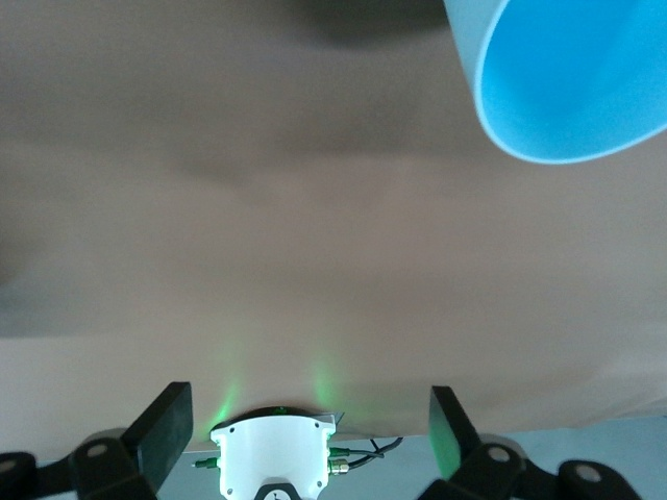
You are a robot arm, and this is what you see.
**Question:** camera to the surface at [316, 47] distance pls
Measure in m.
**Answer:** about 0.175 metres

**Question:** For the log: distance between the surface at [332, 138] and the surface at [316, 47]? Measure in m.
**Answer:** about 0.049 metres

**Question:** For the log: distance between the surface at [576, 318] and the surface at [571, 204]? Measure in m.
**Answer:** about 0.206 metres

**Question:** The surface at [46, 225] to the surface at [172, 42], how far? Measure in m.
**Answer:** about 0.150 metres

